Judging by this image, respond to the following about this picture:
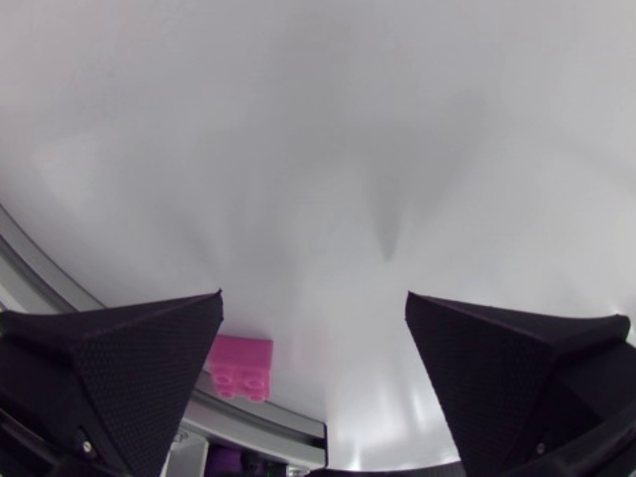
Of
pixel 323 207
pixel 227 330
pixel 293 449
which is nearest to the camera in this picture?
pixel 323 207

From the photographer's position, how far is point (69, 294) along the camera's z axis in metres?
0.123

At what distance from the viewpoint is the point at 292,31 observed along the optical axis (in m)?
0.076

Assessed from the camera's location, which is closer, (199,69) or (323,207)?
(199,69)

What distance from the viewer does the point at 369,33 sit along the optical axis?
7.7 cm

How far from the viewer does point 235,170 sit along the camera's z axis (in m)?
0.101

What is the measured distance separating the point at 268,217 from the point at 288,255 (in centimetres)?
1.8

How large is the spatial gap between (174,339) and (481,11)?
14.0 cm

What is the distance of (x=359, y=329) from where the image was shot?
0.479 feet

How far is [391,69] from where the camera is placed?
8.4 cm

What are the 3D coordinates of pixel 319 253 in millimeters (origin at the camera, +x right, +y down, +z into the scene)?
(1, 6, 121)

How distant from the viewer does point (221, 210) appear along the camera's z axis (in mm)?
109

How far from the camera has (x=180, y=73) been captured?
81 millimetres

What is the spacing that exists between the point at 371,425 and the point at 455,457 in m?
0.261

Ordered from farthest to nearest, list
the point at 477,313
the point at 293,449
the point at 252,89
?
1. the point at 293,449
2. the point at 252,89
3. the point at 477,313

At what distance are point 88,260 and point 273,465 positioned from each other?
175 mm

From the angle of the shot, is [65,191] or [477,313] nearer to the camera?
[477,313]

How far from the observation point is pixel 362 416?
0.205m

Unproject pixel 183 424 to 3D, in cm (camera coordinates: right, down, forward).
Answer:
(-7.5, 10.7, 13.5)

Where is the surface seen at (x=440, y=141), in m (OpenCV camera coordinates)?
(0.044, -0.034, 0.097)

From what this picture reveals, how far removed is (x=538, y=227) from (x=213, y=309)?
14.6 centimetres

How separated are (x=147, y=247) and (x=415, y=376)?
17.3 cm

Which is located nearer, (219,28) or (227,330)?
(219,28)
